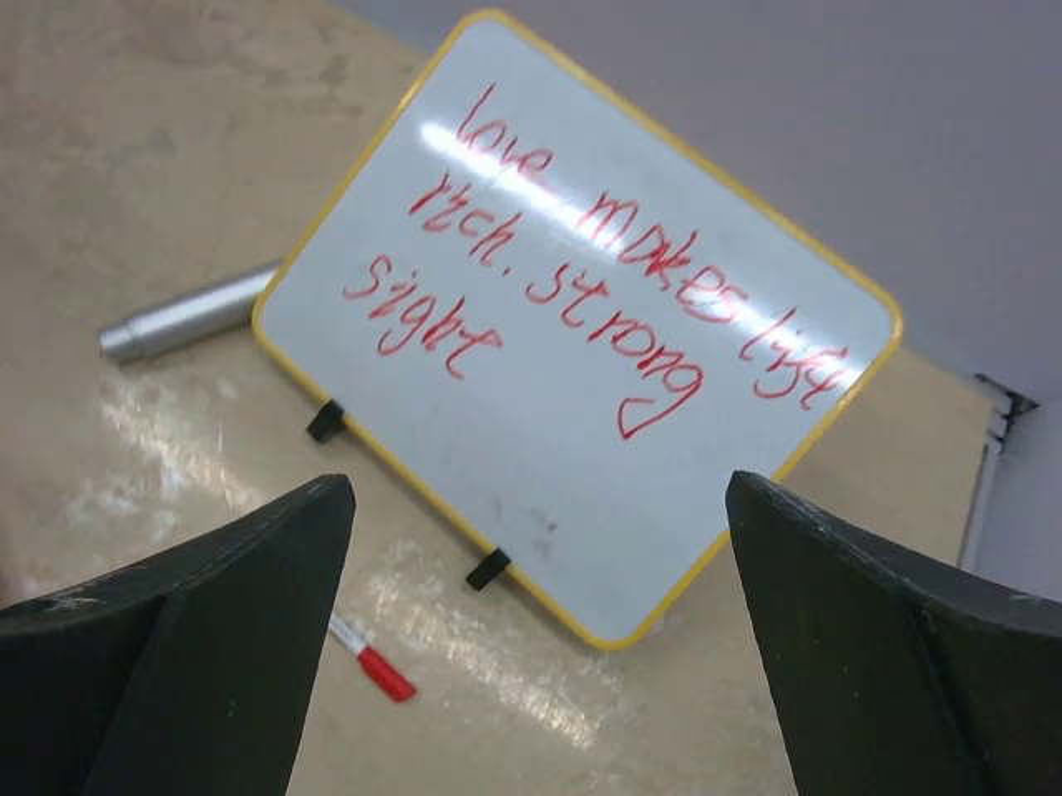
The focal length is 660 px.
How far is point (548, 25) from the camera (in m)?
0.596
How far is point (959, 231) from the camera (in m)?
0.545
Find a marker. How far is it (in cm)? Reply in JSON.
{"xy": [382, 672], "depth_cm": 40.0}
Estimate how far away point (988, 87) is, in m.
0.458
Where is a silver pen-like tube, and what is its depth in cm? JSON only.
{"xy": [163, 327], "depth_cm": 44.8}
